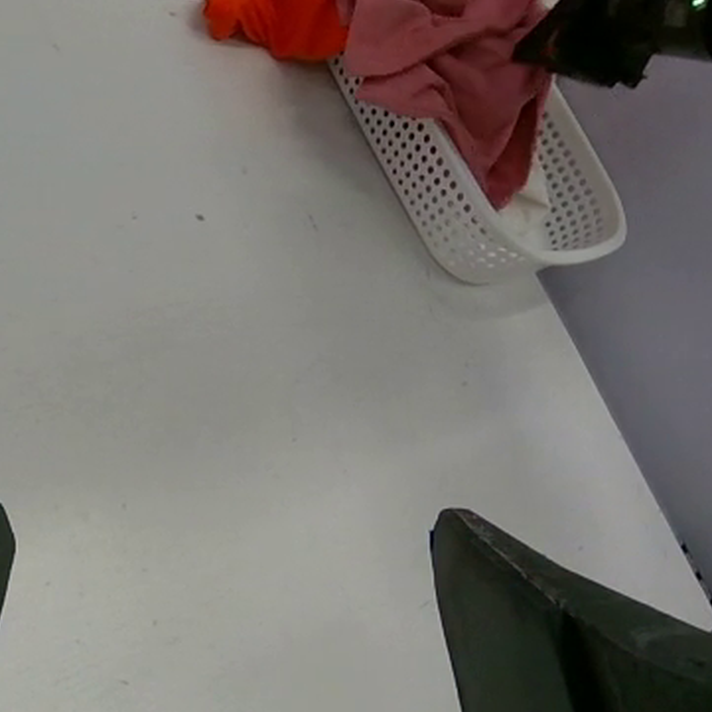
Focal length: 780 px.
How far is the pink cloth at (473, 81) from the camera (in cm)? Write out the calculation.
Real span ~ 14.9 cm
Opposite edges: (363, 81), (549, 81)
Span in pixels = 549 - 363 = 186 px
Depth = focal length * real span / span in pixels = 780 * 14.9 / 186 = 62.5 cm
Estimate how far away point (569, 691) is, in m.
0.087
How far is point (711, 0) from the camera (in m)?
0.437
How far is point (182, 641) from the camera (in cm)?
44.6
